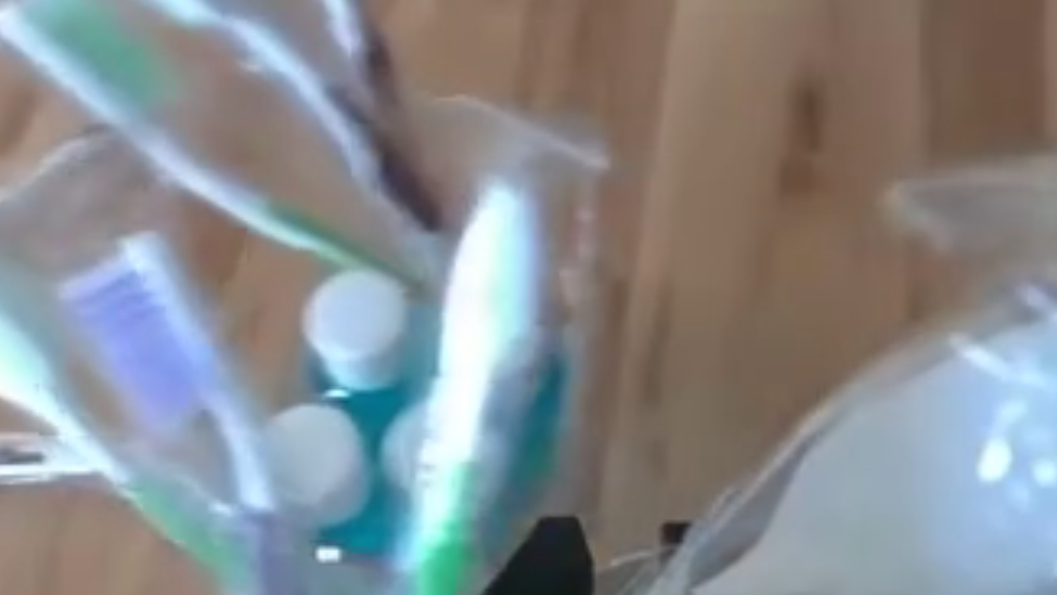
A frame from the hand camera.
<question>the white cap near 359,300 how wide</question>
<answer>2.3 cm</answer>
